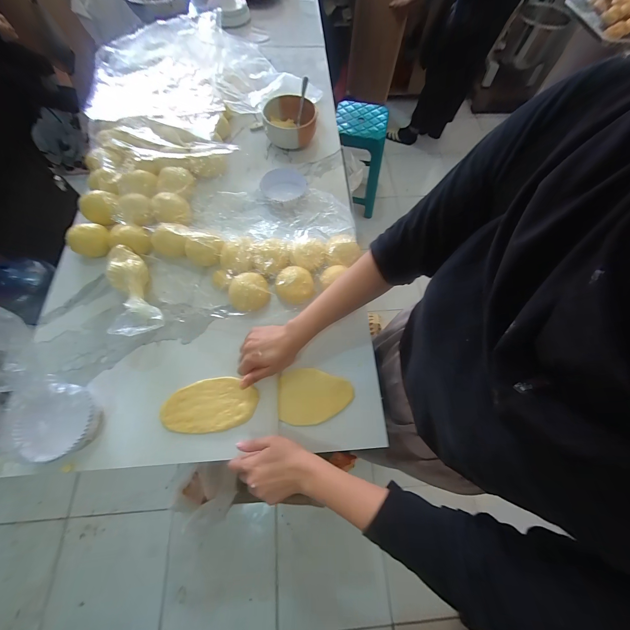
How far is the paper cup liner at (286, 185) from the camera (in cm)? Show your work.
Edge pixels: (259, 185), (307, 185)
Actual size ≈ 10.7 cm
Size in pixels = 307 - 259 = 48 px
Focal length ≈ 260 px
Depth = focal length · actual size / size in pixels = 260 · 10.7 / 48 = 58.0 cm
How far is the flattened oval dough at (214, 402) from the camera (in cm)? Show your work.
Edge pixels: (159, 413), (258, 399)
Actual size ≈ 16.2 cm
Size in pixels = √((258 - 159)² + (413 - 399)²) = 100 px
Depth = focal length · actual size / size in pixels = 260 · 16.2 / 100 = 42.1 cm
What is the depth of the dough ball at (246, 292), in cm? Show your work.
Edge pixels: (227, 292), (270, 292)
Actual size ≈ 7.8 cm
Size in pixels = 270 - 227 = 43 px
Depth = focal length · actual size / size in pixels = 260 · 7.8 / 43 = 47.2 cm
